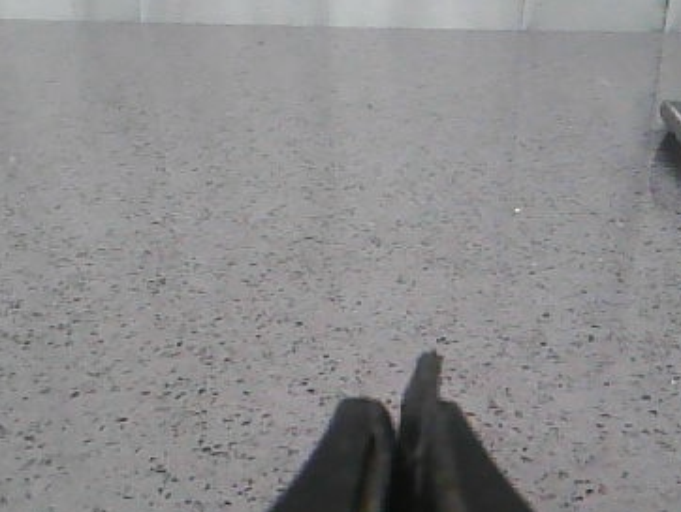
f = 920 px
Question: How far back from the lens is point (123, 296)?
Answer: ~33.4 centimeters

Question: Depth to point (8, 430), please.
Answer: ~26.3 centimeters

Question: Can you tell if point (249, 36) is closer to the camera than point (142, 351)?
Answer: No

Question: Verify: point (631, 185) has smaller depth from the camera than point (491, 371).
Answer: No

